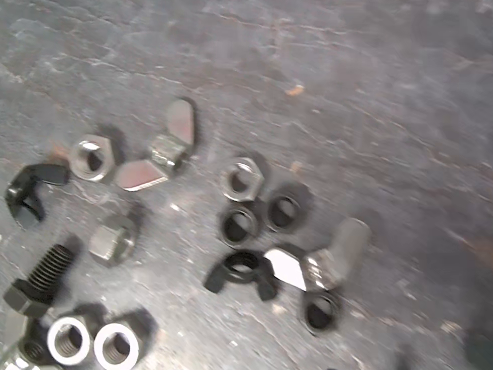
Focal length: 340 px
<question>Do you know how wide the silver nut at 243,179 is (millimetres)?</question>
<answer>I'd say 21 millimetres.</answer>
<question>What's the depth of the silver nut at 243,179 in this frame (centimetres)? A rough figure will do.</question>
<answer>The silver nut at 243,179 sits about 19 centimetres away.</answer>
